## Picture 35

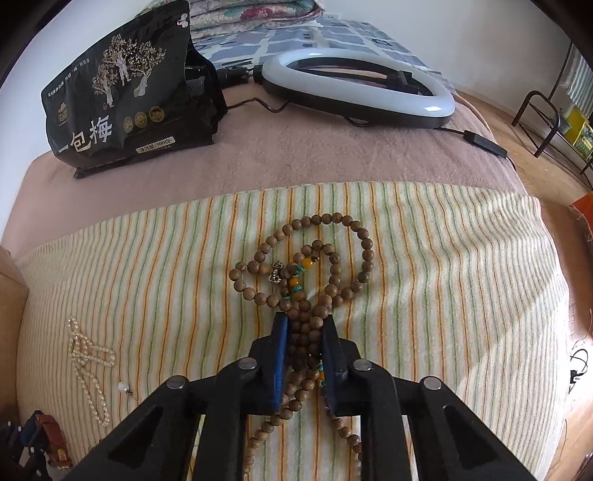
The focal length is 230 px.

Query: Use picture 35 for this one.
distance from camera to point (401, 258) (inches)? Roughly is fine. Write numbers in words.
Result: five inches
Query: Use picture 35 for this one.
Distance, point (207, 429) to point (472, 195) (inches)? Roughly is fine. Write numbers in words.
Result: nine inches
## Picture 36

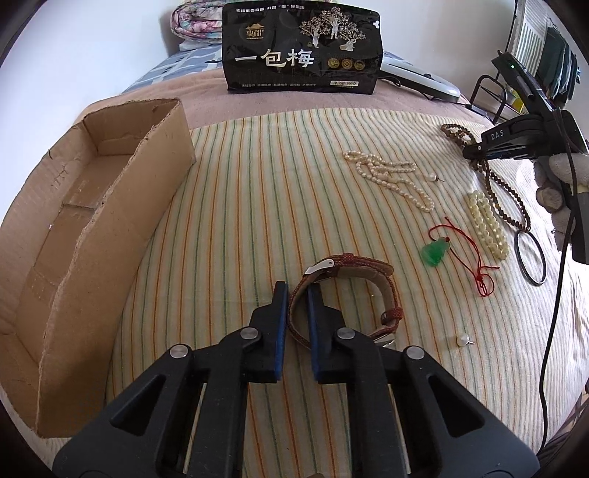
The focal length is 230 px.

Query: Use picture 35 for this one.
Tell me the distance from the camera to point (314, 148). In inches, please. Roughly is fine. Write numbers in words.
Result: seven inches
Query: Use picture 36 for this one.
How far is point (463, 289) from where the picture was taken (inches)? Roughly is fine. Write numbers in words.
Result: five inches
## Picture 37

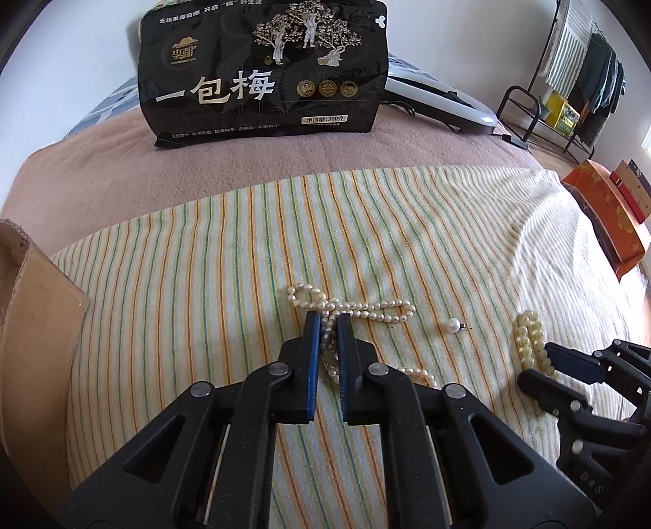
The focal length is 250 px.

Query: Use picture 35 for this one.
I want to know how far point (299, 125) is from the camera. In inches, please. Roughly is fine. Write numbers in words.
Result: eight inches
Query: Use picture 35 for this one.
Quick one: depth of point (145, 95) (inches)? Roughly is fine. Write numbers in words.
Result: six inches
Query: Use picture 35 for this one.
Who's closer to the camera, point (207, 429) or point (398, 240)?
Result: point (207, 429)
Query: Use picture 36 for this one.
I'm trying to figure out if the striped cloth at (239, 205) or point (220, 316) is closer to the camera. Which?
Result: point (220, 316)
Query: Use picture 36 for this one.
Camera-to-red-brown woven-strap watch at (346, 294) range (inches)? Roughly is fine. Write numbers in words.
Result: five inches
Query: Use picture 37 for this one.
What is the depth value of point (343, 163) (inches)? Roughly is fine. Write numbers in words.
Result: eight inches
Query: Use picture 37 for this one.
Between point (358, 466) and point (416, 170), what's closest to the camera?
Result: point (358, 466)
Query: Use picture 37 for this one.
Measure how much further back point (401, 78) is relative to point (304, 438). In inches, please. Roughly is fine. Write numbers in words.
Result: twelve inches
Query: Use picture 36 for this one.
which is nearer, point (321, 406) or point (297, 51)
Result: point (321, 406)
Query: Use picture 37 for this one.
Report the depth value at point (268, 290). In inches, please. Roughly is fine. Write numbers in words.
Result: five inches
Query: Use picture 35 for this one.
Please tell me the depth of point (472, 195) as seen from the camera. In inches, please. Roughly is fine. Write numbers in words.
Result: six inches
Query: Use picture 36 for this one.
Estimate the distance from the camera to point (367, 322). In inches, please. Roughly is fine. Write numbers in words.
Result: five inches
